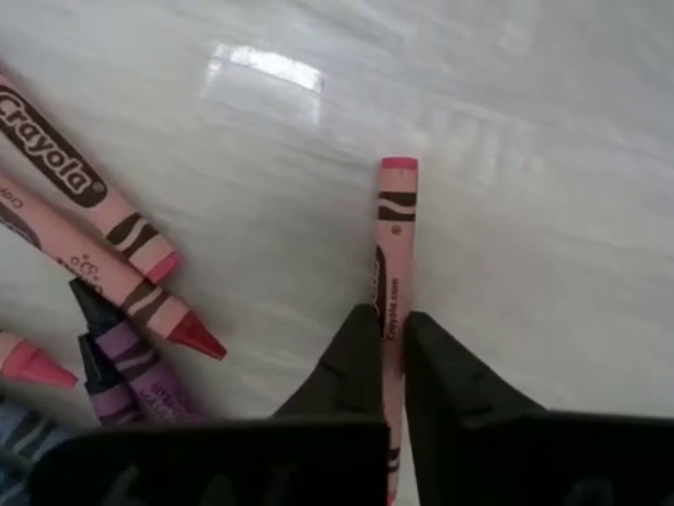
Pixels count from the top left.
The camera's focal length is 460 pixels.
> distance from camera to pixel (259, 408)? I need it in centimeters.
Approximately 9.9 cm.
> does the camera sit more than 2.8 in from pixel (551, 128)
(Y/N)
Y.
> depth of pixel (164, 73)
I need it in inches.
Maybe 3.6 in.
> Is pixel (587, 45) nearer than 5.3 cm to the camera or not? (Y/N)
N.
